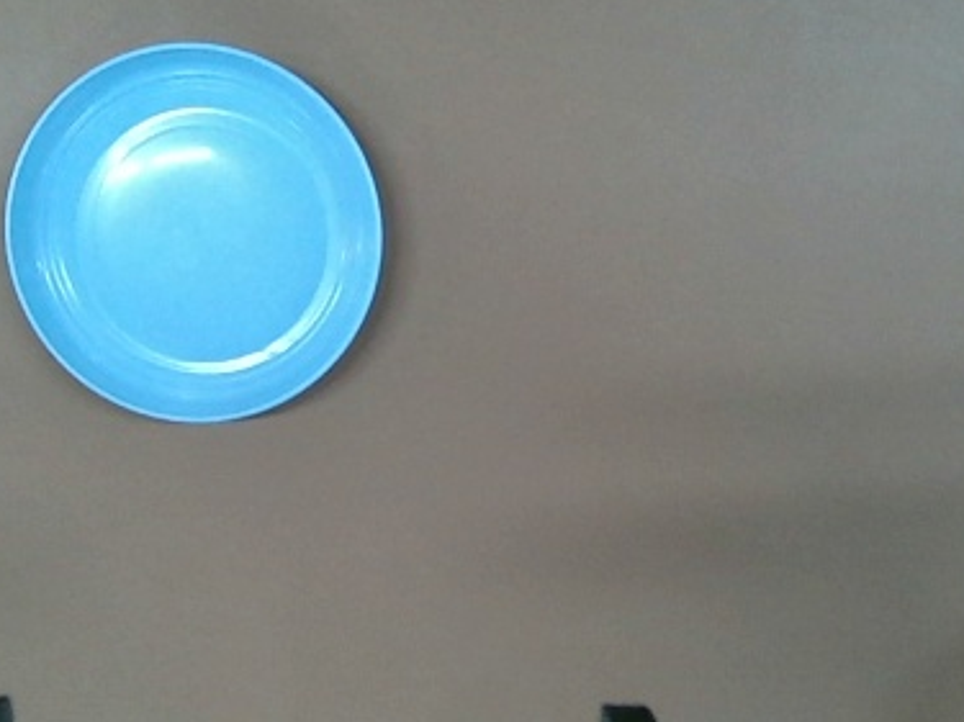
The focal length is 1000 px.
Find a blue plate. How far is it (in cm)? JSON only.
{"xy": [196, 229], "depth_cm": 54.1}
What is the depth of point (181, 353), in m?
0.55
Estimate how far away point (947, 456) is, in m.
0.56
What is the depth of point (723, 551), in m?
0.58
